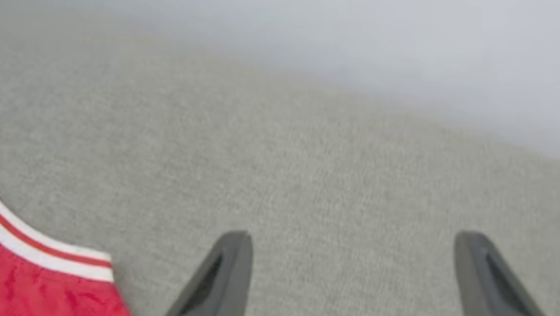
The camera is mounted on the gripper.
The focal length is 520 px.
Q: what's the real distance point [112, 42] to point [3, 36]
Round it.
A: approximately 7cm
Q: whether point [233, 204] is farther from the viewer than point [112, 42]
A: no
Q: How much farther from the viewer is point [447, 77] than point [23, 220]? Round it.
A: approximately 27cm
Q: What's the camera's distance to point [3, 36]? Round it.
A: approximately 41cm
